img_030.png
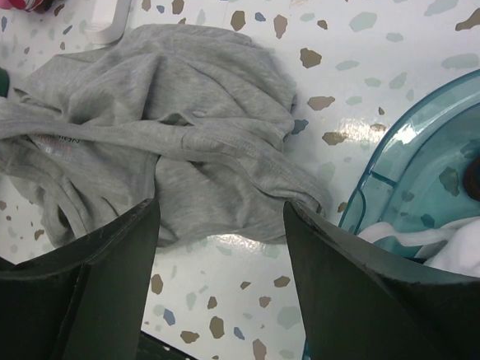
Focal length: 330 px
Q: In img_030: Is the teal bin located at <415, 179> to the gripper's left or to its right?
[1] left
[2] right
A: 2
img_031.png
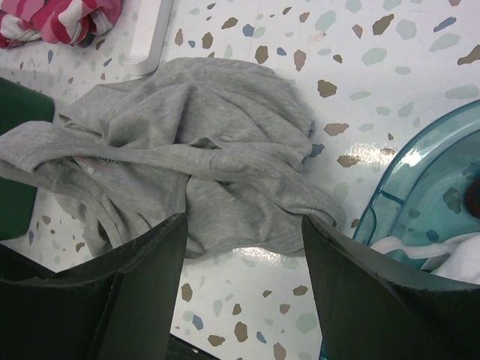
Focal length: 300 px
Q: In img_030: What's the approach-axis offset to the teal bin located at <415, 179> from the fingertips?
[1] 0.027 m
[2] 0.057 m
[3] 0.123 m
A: 2
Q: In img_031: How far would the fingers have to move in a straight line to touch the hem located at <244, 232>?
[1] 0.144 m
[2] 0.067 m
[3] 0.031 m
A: 1
